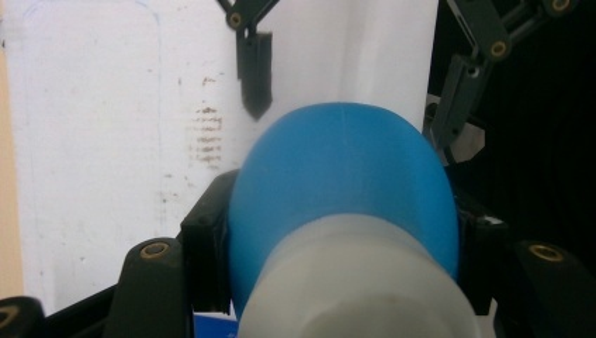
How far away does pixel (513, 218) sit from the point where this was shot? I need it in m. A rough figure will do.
roughly 0.42 metres
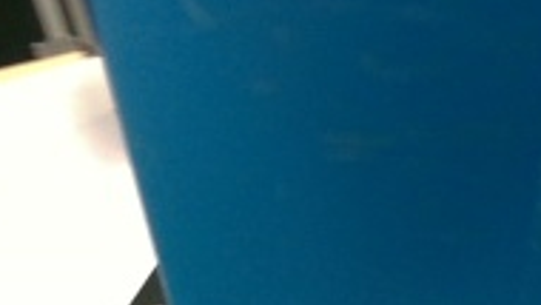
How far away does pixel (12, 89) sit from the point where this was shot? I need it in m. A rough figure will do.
roughly 0.60 metres
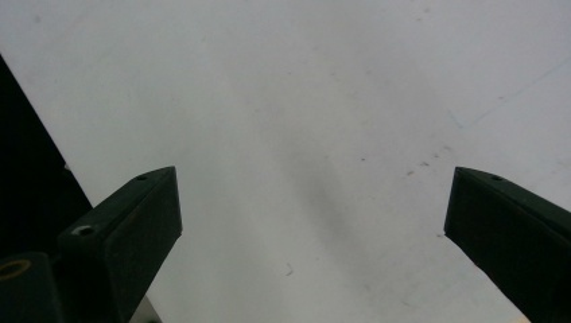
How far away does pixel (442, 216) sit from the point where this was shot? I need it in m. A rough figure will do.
roughly 0.19 metres
